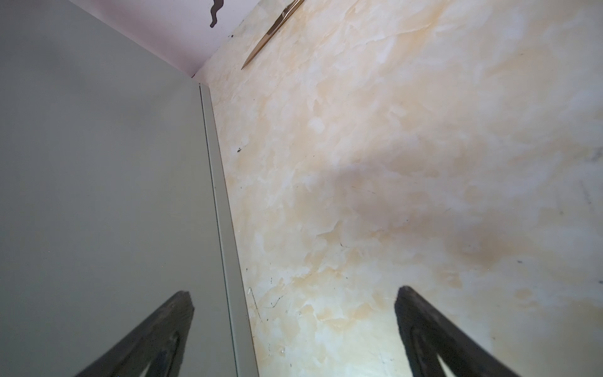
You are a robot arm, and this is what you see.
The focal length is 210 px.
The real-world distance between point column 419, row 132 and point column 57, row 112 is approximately 331 millimeters.
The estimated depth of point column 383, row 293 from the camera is 145 millimeters.
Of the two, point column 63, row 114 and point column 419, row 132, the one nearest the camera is point column 419, row 132.
